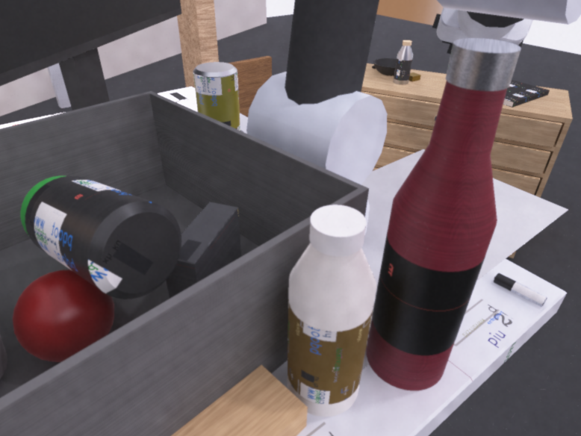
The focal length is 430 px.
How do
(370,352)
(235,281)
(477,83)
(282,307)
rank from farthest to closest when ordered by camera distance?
(370,352) → (282,307) → (235,281) → (477,83)

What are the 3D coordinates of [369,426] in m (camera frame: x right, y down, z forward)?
(0.053, 0.141, 0.287)

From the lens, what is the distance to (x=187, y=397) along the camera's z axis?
0.254m

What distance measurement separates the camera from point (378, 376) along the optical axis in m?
0.318

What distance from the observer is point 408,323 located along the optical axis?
274mm

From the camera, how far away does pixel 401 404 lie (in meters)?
0.301

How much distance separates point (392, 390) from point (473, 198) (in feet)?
0.529

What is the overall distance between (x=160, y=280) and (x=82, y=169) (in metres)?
0.230

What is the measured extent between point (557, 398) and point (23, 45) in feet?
4.270

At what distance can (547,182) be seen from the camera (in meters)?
1.972

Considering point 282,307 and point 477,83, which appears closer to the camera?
point 477,83

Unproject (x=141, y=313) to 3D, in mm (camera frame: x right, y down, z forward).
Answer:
(-127, 81, 363)

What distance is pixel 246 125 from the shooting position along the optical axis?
713 mm

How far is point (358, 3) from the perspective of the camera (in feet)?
1.092

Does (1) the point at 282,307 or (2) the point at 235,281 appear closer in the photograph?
(2) the point at 235,281

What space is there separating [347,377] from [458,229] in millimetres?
117

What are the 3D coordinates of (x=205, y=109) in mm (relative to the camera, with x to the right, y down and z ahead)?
(-103, -132, 520)

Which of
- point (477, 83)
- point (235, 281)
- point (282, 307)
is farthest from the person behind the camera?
point (282, 307)

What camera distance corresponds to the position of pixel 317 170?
1.094 ft

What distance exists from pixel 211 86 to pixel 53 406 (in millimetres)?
396

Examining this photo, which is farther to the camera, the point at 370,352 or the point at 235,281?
the point at 370,352

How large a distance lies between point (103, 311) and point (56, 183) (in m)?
0.105

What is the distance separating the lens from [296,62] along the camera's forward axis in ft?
1.196
